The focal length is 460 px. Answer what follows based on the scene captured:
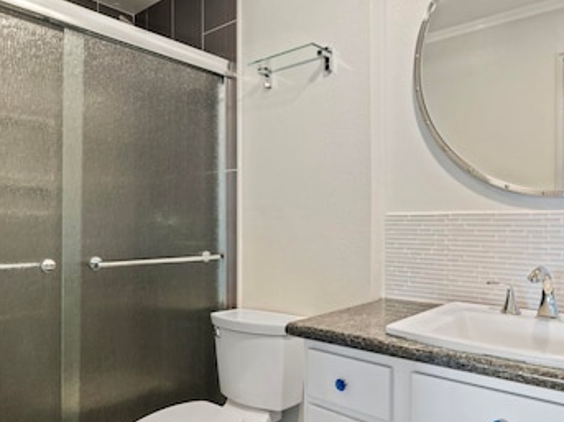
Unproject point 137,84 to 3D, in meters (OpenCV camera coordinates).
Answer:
(-0.56, -0.49, 1.82)

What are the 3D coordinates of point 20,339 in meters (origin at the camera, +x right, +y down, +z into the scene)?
(-0.85, 0.42, 1.51)

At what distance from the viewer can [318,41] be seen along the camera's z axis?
1.76 metres

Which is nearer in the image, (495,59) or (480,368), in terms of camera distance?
(480,368)

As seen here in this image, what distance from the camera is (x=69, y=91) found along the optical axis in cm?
164

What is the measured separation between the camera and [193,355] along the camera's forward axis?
6.34ft

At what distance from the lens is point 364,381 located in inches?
41.1

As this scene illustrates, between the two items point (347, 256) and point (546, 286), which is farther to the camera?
point (347, 256)

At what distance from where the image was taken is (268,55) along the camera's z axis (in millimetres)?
1939

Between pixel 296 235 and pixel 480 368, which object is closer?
pixel 480 368

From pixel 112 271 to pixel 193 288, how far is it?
0.36 metres

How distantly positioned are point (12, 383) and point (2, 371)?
0.05 meters

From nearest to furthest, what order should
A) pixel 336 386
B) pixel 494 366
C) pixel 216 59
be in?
pixel 494 366
pixel 336 386
pixel 216 59

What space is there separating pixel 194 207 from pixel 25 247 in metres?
0.66

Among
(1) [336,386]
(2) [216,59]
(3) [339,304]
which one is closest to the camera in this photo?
(1) [336,386]

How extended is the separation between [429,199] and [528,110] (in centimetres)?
39

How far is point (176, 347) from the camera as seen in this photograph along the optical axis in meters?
1.88

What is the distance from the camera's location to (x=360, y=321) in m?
1.22

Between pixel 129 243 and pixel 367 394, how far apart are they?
1107 millimetres

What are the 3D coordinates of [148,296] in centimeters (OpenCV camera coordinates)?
(-52, 34, 181)

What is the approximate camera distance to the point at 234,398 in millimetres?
1690

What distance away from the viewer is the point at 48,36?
1601 mm

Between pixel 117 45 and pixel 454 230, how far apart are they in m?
1.39
